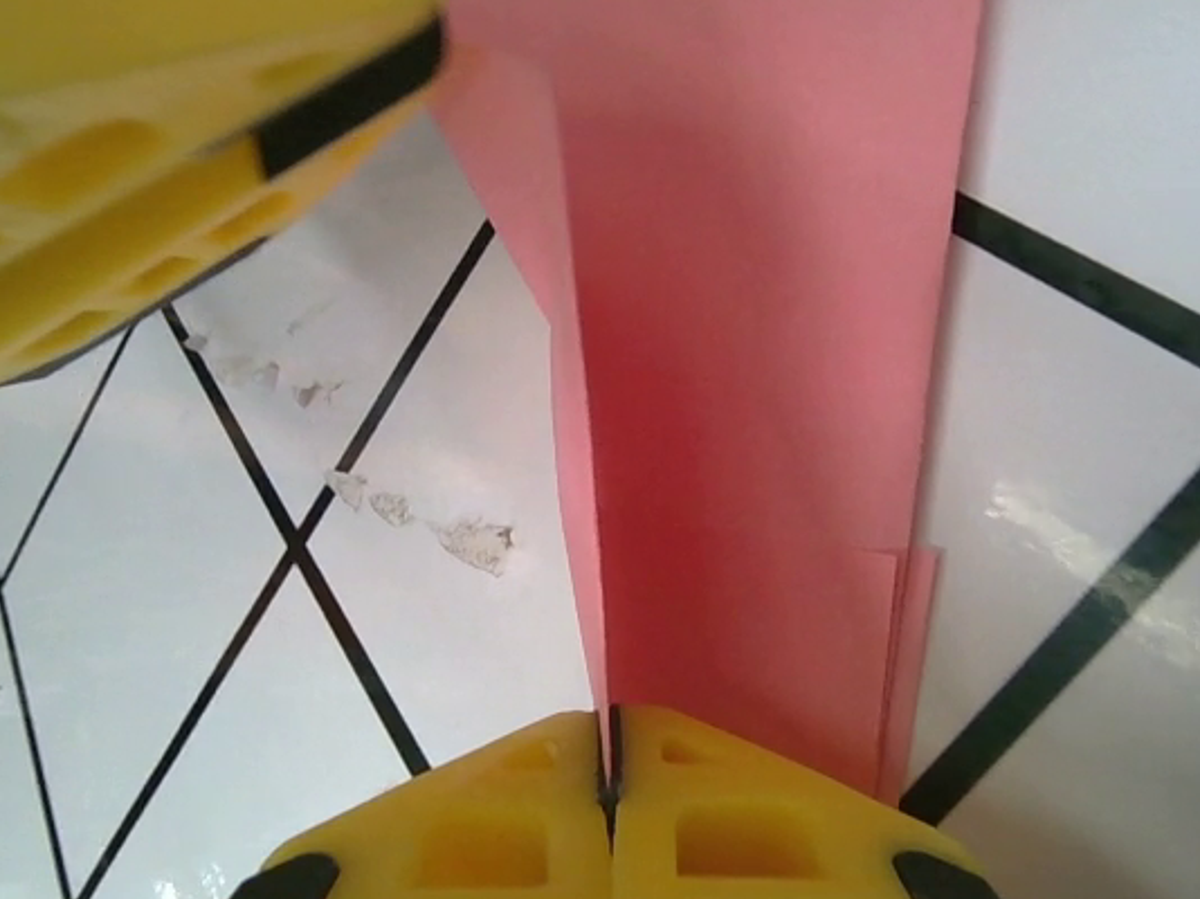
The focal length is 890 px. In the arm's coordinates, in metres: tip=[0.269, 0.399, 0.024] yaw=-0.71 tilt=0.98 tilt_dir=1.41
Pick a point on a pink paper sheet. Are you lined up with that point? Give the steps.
Pink paper sheet: pixel (751, 48)
Going straight down, the gripper lands at: (675, 758)
Error right in the image ≈ 0.020 m
Error up in the image ≈ 0.084 m
Image right, in the arm's axes = (cos(yaw), sin(yaw)) = (cos(-0.71), sin(-0.71)) = (0.758, -0.652)
Image up, in the arm's axes = (-sin(yaw), cos(yaw)) = (0.652, 0.758)
Move = error right · image right + error up · image up = 0.020 · (0.758, -0.652) + 0.084 · (0.652, 0.758) = (0.070, 0.051) m
Target = tip + move = (0.269, 0.399) + (0.070, 0.051) = (0.339, 0.450) m
Distance to move = √(0.070² + 0.051²) = 0.087 m
Lined up (within 0.02 m)? 0.087 ≥ 0.02, so no
